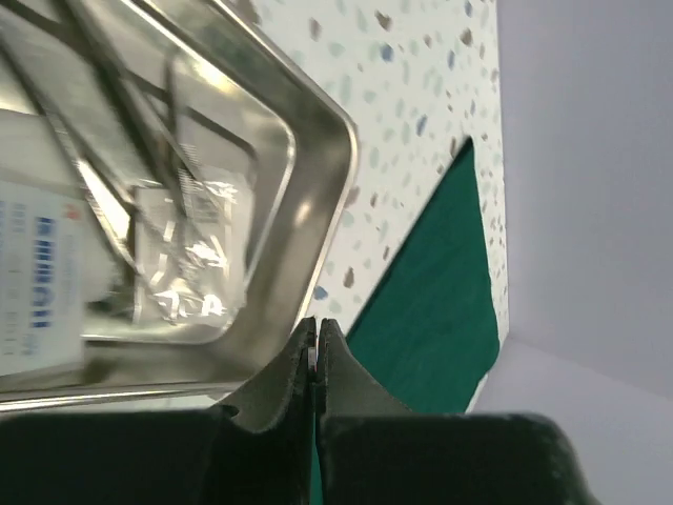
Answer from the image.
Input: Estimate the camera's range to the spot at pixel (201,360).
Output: 22.7 cm
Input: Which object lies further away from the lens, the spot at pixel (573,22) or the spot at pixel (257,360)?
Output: the spot at pixel (573,22)
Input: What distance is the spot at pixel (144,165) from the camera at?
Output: 18.6 cm
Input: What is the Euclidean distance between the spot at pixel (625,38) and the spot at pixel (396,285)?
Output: 33.4 cm
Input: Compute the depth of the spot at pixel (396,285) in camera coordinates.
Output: 43.0 cm
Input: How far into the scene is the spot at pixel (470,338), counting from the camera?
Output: 71.9 cm
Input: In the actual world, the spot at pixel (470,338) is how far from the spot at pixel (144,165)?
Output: 64.6 cm
